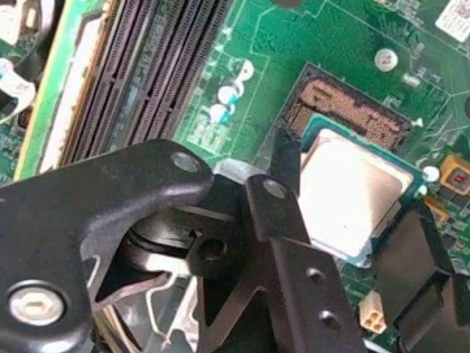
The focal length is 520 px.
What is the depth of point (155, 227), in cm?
10.3
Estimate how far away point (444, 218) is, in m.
0.190
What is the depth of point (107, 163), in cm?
9.4
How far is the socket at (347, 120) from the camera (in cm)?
18.0
